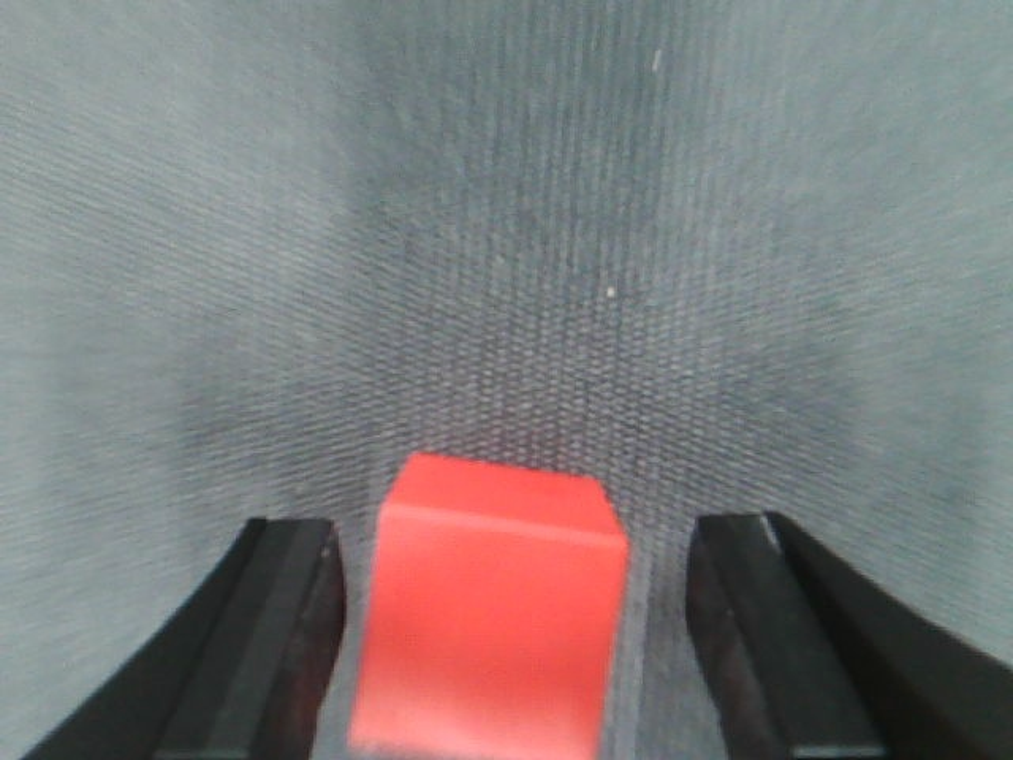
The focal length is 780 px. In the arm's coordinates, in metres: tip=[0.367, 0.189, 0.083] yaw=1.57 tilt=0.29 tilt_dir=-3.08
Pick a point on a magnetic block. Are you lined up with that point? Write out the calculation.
Magnetic block: pixel (500, 561)
Going straight down, the gripper lands at: (506, 550)
Gap right in the image ≈ -0.001 m
Gap up in the image ≈ 0.005 m
Image right, in the arm's axes = (cos(yaw), sin(yaw)) = (cos(1.57), sin(1.57)) = (0.001, 1.000)
Image up, in the arm's axes = (-sin(yaw), cos(yaw)) = (-1.000, 0.001)
Move = gap right × image right + gap up × image up = -0.001 × (0.001, 1.000) + 0.005 × (-1.000, 0.001) = (-0.005, -0.001) m
Target = tip + move = (0.367, 0.189) + (-0.005, -0.001) = (0.362, 0.188) m
Length of the move = √((-0.005)² + (-0.001)²) = 0.005 m
Lined up (within 0.02 m)? 0.005 < 0.02, so yes
